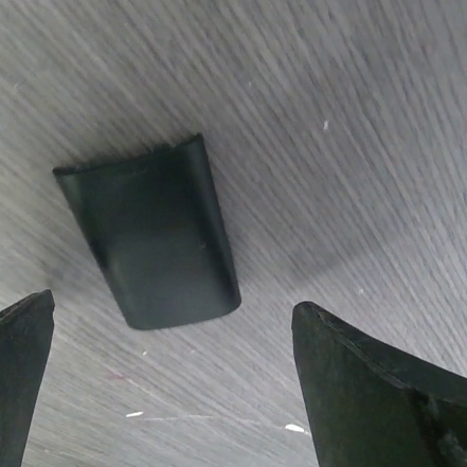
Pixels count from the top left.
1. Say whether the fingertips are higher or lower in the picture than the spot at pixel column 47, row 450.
Higher
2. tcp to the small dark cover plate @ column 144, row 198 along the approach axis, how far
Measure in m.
0.005 metres
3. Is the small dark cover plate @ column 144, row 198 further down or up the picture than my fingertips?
Up
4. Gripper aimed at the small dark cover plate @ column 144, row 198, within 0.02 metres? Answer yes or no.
No
